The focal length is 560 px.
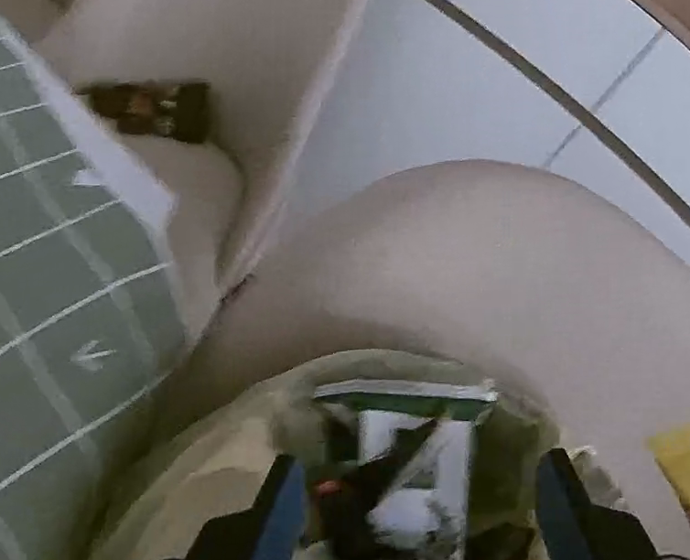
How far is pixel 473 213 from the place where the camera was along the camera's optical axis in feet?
0.832

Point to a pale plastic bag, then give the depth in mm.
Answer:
[203, 481], 169 mm

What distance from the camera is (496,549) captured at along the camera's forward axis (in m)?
0.271

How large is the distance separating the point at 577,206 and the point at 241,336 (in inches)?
6.97

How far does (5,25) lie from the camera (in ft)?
1.068

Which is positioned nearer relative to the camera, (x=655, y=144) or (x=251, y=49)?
(x=655, y=144)

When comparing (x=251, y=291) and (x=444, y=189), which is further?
(x=251, y=291)

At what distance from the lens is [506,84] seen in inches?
31.54

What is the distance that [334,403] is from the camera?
0.233m

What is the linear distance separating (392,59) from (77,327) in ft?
2.582

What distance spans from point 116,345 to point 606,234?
0.770 feet

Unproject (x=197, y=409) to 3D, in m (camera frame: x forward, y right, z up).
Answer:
(0.266, -0.074, -0.062)

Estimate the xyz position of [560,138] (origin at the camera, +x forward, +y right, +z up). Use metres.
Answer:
(0.791, 0.320, 0.221)

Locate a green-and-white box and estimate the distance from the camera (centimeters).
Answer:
[414,417], 23.8 centimeters

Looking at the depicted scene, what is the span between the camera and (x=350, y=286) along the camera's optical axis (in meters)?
0.259

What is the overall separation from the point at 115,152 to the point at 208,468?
201mm

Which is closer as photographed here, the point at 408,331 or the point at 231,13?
the point at 408,331

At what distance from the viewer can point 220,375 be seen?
0.272 meters

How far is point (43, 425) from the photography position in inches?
7.47
